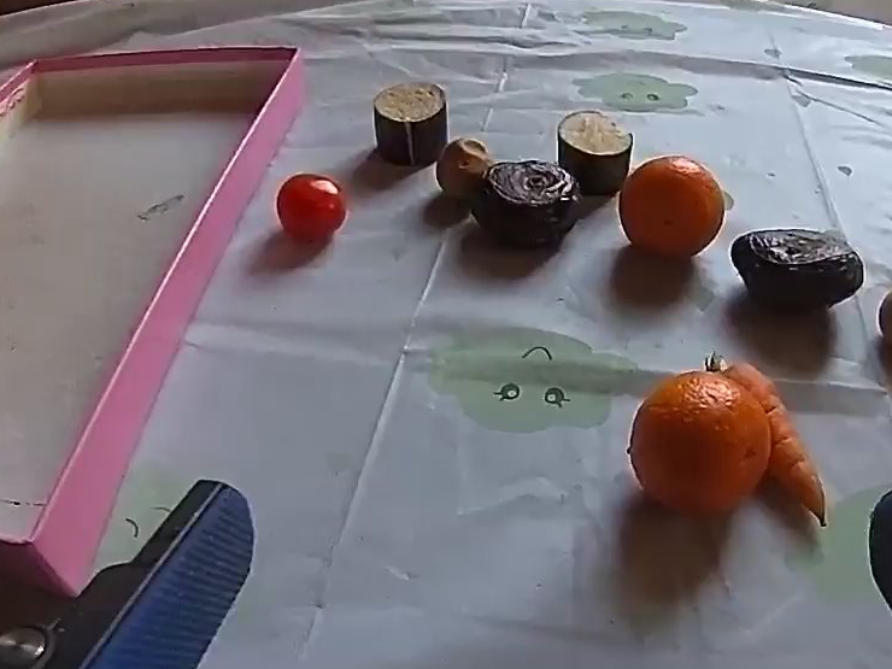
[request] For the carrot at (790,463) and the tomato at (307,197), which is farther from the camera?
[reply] tomato
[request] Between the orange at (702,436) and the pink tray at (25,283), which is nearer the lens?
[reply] orange
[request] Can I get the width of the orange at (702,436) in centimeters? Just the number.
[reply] 3.8
